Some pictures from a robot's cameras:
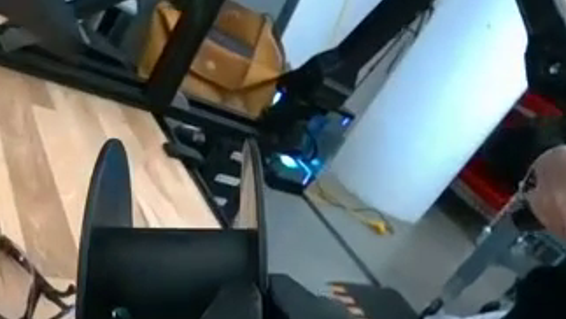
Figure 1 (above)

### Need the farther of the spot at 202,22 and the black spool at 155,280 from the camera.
the spot at 202,22

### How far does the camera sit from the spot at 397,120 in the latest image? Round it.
roughly 358 centimetres

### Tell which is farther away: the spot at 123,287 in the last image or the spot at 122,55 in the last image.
the spot at 122,55 in the last image

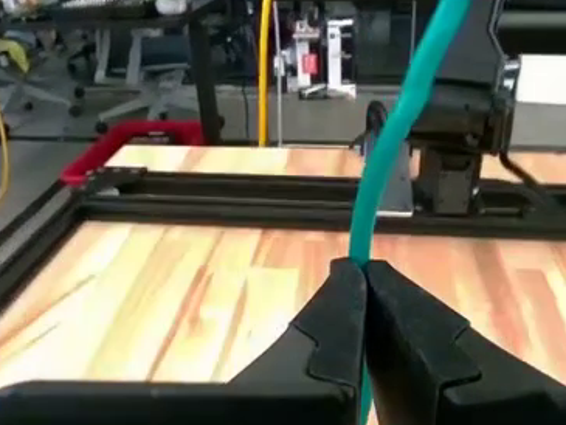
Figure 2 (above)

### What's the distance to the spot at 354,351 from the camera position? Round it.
roughly 7 centimetres

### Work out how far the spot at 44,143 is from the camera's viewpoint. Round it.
roughly 282 centimetres

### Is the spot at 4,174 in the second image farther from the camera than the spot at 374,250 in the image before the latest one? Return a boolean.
false

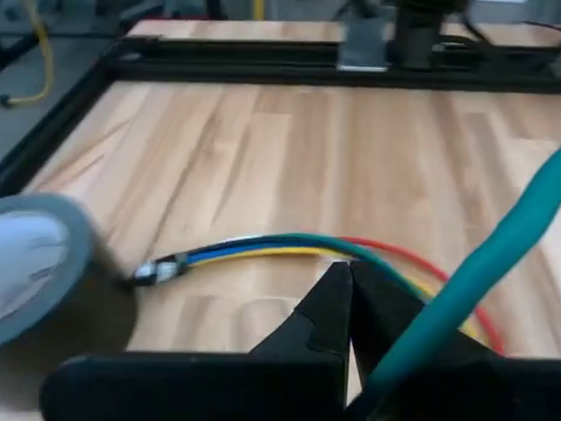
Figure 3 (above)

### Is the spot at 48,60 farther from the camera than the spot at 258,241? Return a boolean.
true

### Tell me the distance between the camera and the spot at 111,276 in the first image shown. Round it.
roughly 12 centimetres

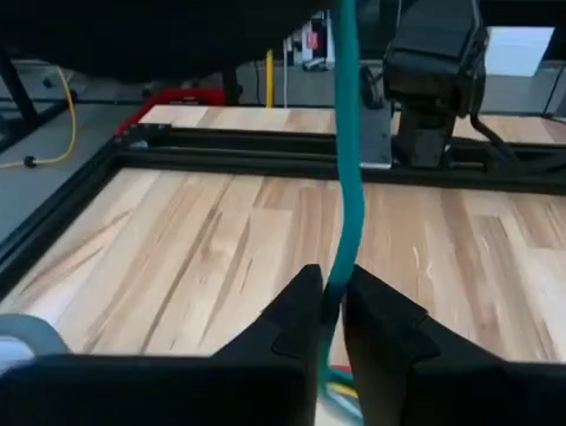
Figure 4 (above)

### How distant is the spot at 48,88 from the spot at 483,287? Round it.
roughly 354 centimetres

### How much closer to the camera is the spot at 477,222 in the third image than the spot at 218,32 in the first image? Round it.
151 centimetres

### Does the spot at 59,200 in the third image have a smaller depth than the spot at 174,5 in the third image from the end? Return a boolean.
true

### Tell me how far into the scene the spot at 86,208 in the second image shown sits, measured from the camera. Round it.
roughly 52 centimetres

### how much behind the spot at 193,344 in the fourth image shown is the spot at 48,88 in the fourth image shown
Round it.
roughly 273 centimetres

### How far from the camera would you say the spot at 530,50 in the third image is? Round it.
roughly 43 centimetres

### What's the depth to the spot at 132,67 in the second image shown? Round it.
roughly 261 centimetres

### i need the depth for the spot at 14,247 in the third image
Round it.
roughly 25 centimetres

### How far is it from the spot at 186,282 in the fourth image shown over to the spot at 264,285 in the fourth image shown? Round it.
roughly 7 centimetres

